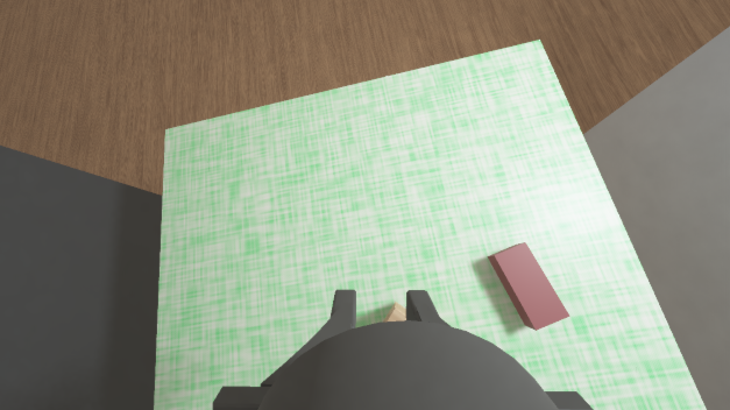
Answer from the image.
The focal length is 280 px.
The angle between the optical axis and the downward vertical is 14 degrees.
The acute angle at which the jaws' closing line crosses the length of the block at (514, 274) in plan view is 67 degrees.
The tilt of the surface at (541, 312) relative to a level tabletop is 0 degrees.
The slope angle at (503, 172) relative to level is 0 degrees.
